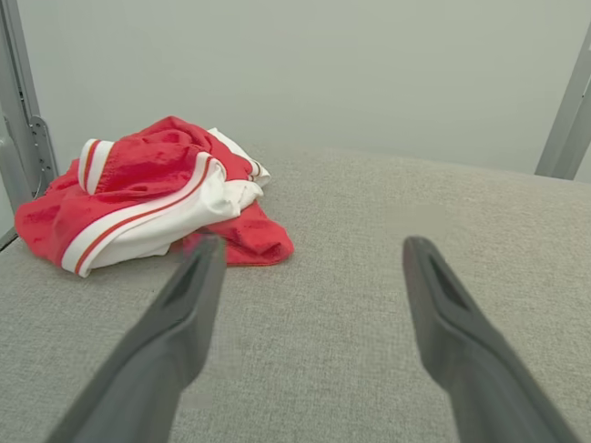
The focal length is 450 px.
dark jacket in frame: NO
